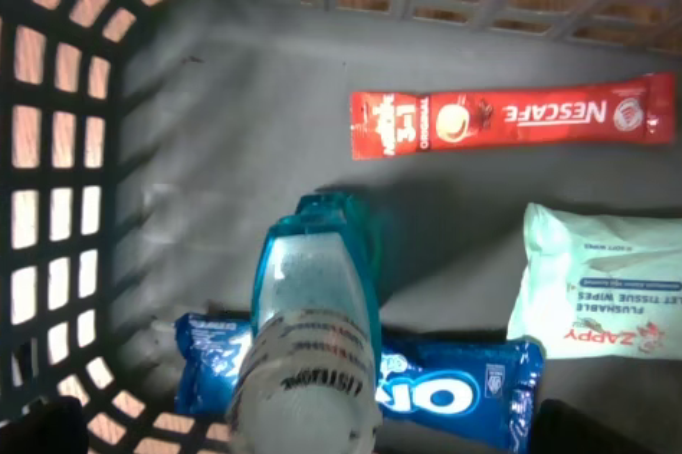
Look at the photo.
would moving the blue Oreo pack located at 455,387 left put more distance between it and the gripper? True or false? false
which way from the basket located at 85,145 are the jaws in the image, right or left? right
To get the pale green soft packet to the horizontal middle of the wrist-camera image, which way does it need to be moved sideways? left
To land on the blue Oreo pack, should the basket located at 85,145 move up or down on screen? down
